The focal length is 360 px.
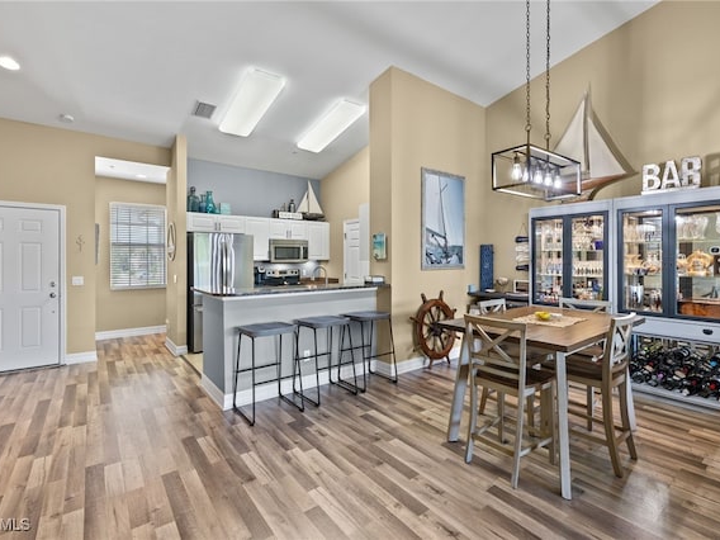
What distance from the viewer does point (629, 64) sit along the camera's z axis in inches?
161

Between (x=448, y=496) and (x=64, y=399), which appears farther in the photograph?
(x=64, y=399)

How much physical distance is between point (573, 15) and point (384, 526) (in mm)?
4956

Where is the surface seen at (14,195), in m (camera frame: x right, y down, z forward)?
(-4.25, -0.91, 4.35)

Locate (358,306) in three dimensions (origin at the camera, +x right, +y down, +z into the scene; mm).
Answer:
(-26, 426, 4310)

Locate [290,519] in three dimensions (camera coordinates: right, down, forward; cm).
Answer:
(-37, 133, 194)

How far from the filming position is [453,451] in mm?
2624

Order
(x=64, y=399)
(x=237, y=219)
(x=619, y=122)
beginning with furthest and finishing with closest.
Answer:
(x=237, y=219) > (x=619, y=122) > (x=64, y=399)

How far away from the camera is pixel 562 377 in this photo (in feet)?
7.39

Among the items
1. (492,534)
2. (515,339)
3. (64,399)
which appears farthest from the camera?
(64,399)

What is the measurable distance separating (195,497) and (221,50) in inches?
151

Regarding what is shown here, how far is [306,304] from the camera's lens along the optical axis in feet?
12.8

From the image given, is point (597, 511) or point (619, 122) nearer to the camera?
point (597, 511)

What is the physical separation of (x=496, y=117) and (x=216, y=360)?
4.92m

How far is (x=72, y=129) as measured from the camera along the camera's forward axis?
4674 millimetres

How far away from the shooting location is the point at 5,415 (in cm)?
318

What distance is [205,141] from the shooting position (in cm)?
541

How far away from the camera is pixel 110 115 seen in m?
4.42

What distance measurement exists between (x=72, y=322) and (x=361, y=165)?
493cm

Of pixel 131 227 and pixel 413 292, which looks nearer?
pixel 413 292

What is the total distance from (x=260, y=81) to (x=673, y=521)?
4938 millimetres

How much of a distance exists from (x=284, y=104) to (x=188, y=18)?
64.0 inches

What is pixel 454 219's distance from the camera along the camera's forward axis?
5.04 metres
